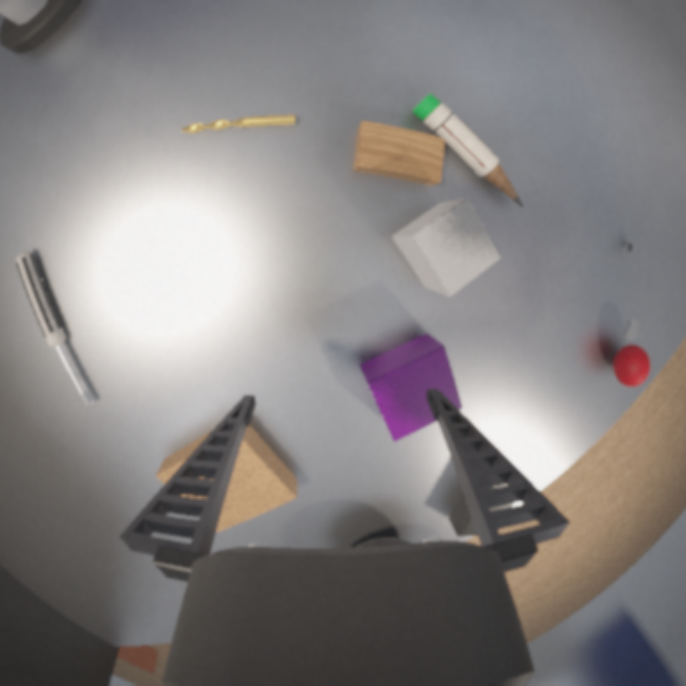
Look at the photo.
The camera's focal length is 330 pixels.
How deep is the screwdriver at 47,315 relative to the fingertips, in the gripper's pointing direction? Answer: 2.0 inches
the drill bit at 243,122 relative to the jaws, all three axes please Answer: 2.2 inches to the left, then 5.1 inches up, then 3.5 inches forward
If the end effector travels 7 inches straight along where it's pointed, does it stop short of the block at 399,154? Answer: No
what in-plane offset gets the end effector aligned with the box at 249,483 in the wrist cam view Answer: 2.5 inches to the left, then 4.1 inches down
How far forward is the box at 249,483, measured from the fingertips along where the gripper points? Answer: 1.5 inches
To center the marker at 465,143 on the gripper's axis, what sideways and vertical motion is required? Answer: 3.1 inches to the right, then 4.7 inches up
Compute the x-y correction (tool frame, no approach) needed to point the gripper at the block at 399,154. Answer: 1.4 inches to the right, then 4.2 inches up
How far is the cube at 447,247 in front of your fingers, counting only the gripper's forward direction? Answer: 2.2 inches
